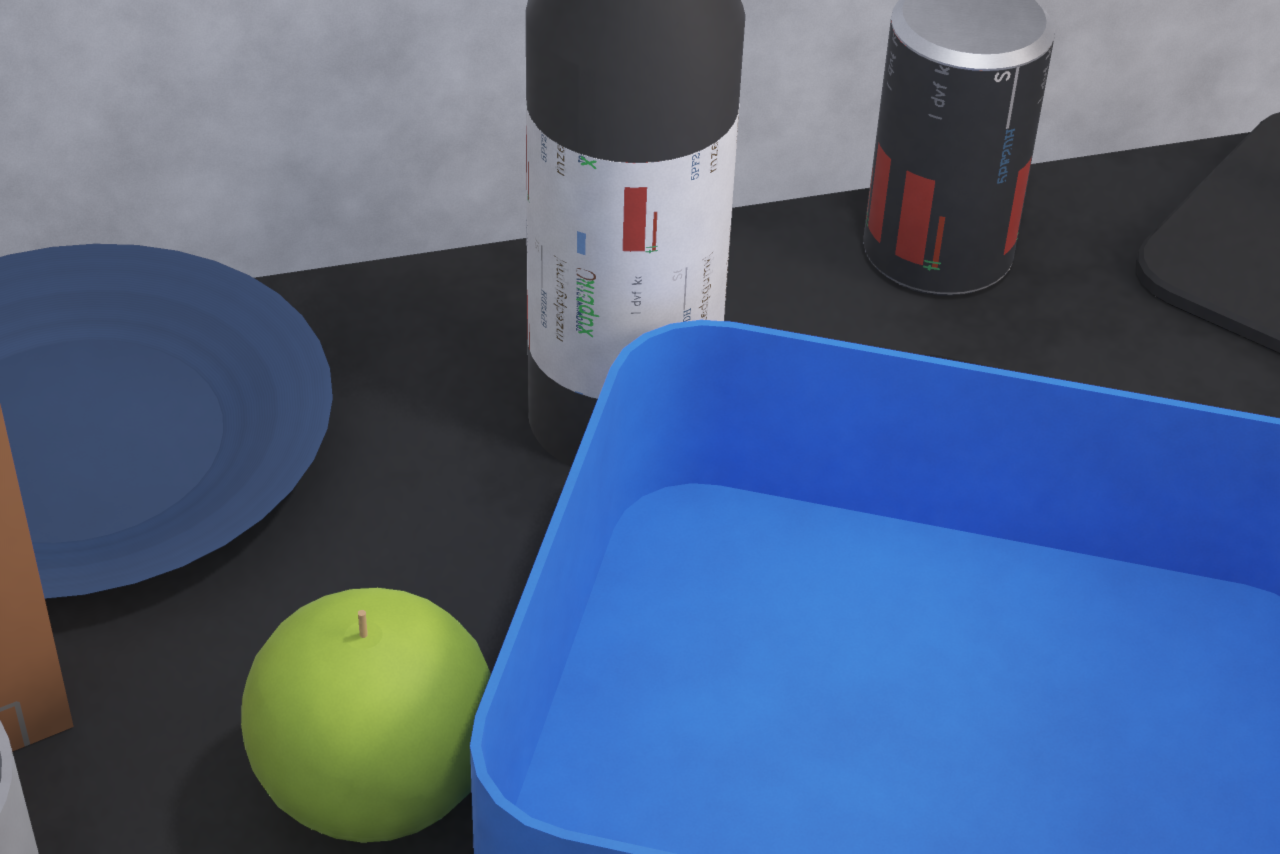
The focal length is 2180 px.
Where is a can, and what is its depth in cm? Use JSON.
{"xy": [955, 140], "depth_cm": 87.9}
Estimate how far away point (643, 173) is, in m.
0.75
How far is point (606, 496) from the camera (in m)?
0.79
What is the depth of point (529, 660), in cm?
70.3
